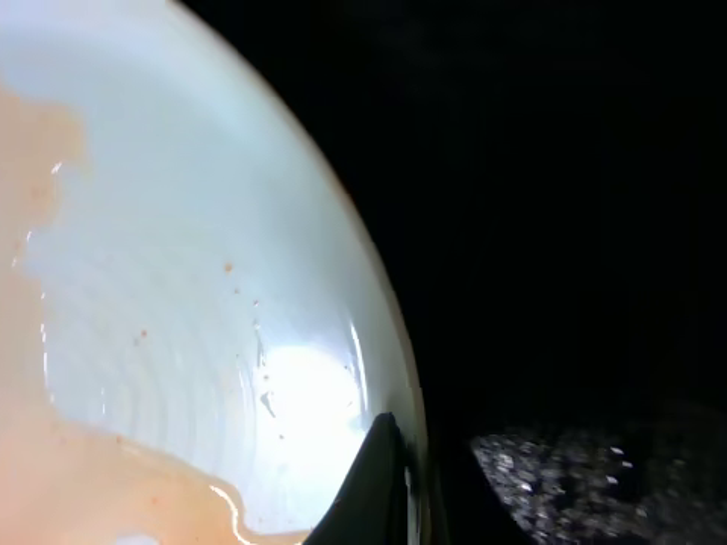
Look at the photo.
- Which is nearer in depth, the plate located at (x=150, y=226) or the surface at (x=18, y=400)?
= plate located at (x=150, y=226)
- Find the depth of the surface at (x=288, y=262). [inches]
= 3.8
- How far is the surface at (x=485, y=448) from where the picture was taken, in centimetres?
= 9.9
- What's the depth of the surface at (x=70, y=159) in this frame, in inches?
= 4.1
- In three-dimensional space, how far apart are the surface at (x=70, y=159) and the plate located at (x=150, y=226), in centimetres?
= 2.2
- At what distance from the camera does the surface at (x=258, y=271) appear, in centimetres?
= 9.8
